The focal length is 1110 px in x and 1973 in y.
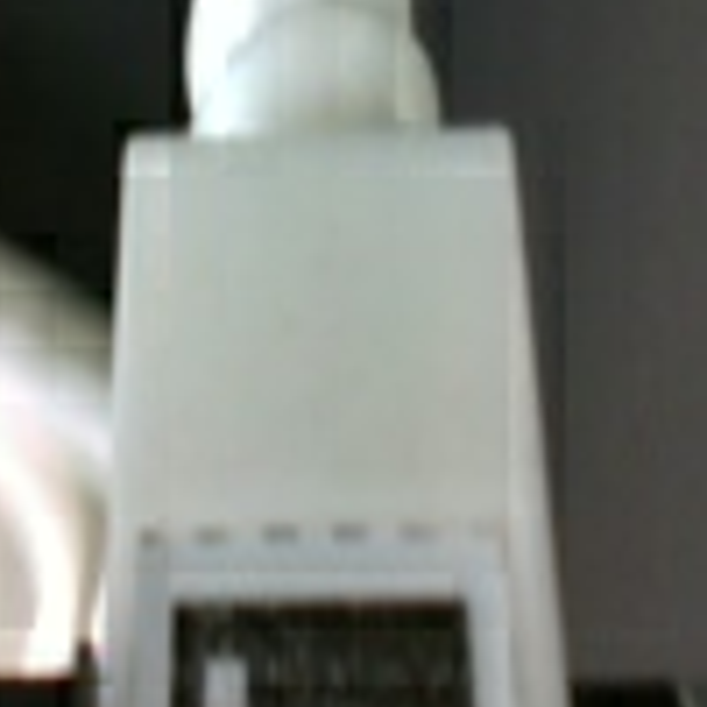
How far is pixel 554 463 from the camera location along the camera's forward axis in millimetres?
199

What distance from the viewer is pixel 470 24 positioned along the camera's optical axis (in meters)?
0.186

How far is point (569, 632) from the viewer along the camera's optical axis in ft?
0.668

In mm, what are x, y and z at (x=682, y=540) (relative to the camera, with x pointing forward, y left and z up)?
(204, -57, -18)

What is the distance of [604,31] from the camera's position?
19.0 centimetres

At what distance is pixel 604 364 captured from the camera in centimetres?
19.8

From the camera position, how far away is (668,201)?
0.196 m

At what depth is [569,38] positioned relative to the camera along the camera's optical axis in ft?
0.621

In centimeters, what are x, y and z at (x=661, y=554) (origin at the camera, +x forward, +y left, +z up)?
(20.4, -5.3, -1.9)

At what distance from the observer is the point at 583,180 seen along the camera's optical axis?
0.632 feet

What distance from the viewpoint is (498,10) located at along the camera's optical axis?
0.613 feet

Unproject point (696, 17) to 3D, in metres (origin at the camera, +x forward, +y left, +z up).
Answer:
(0.192, -0.057, 0.032)
